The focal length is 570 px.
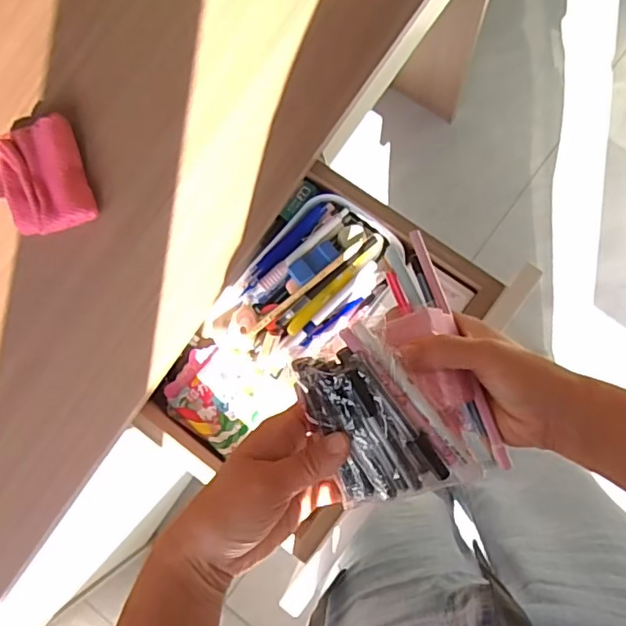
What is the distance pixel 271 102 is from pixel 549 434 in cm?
39.4

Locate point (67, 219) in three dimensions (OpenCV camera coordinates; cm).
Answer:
(-23.2, -8.8, 53.5)

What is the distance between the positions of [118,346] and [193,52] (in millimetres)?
299

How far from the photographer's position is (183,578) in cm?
31.8

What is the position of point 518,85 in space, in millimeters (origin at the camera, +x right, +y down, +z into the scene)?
(493, -546, 1363)

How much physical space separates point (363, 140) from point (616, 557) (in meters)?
1.090

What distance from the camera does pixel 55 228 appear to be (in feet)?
1.749

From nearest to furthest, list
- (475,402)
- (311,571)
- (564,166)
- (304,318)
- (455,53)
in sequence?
(475,402)
(311,571)
(304,318)
(455,53)
(564,166)

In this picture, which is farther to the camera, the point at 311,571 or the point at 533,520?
the point at 533,520

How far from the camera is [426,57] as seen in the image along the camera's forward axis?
42.24 inches

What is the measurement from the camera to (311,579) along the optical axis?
0.528m

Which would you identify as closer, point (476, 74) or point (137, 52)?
point (137, 52)

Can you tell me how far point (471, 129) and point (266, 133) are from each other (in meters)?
0.944

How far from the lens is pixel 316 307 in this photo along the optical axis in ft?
1.985

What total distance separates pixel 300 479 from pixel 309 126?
0.352 meters

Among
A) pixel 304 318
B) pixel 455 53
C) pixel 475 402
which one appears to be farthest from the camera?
pixel 455 53

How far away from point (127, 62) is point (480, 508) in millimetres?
669

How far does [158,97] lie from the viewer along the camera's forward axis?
1.869 ft

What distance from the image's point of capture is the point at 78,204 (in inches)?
21.13

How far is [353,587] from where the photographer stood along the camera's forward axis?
537 millimetres

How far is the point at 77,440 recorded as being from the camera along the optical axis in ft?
1.785

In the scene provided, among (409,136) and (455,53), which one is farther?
(409,136)

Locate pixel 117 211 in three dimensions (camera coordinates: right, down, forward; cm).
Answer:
(-19.5, -10.1, 56.4)
